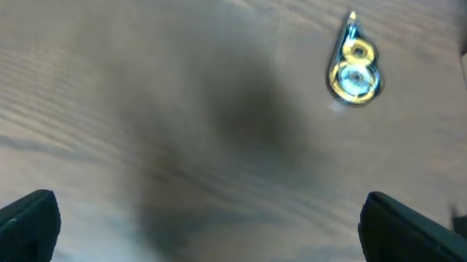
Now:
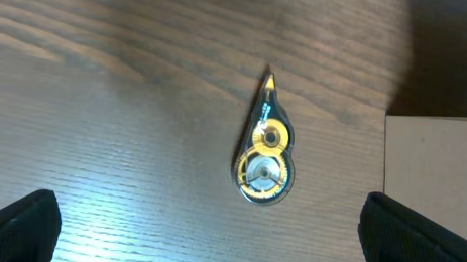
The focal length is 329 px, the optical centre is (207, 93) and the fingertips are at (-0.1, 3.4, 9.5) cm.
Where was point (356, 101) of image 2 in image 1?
[429, 44]
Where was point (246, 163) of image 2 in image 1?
[339, 71]
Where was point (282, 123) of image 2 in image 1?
[368, 42]
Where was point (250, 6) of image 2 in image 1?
out of view
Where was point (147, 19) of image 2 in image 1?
out of view
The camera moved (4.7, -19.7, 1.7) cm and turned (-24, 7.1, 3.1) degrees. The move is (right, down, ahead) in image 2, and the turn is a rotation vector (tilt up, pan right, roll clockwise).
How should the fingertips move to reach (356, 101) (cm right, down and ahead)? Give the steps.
In image 1: (429, 44)
Lens distortion: small
With the camera's turn undone = (429, 44) rotated by (24, -7.1, -3.1) degrees = (398, -119)
Shift in y = -119 - 101 = -220 px
Pixels from centre = -119 - 93 = -212 px
Depth = (focal length * move down - pixels from centre * move ahead) / shift = (329 * (-19.7) - (-212) * 1.7) / (-220) = (-6481.3 - (-360.4)) / (-220) = -6120.9 / (-220) = 27.8 cm
Right of the camera = (x - centre x) * depth / focal length = (356 - 207) * 27.8 / 329 = 12.6 cm
Down from the camera = (y - centre y) * depth / focal length = (101 - 93) * 27.8 / 329 = 0.7 cm
Offset = (right, down, depth) - fingertips = (12.6, 0.7, 27.8) - (-0.1, 3.4, 9.5) = (12.7, -2.7, 18.3) cm
Is that point where the fingertips would close? no
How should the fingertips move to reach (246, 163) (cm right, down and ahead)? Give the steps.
In image 1: (339, 71)
Lens distortion: small
With the camera's turn undone = (339, 71) rotated by (24, -7.1, -3.1) degrees = (301, -83)
Shift in y = -83 - 163 = -246 px
Pixels from centre = -83 - 93 = -176 px
Depth = (focal length * move down - pixels from centre * move ahead) / shift = (329 * (-19.7) - (-176) * 1.7) / (-246) = (-6481.3 - (-299.2)) / (-246) = -6182.1 / (-246) = 25.1 cm
Right of the camera = (x - centre x) * depth / focal length = (246 - 207) * 25.1 / 329 = 3.0 cm
Down from the camera = (y - centre y) * depth / focal length = (163 - 93) * 25.1 / 329 = 5.3 cm
Offset = (right, down, depth) - fingertips = (3.0, 5.3, 25.1) - (-0.1, 3.4, 9.5) = (3.1, 1.9, 15.6) cm
Is that point where the fingertips would close? no
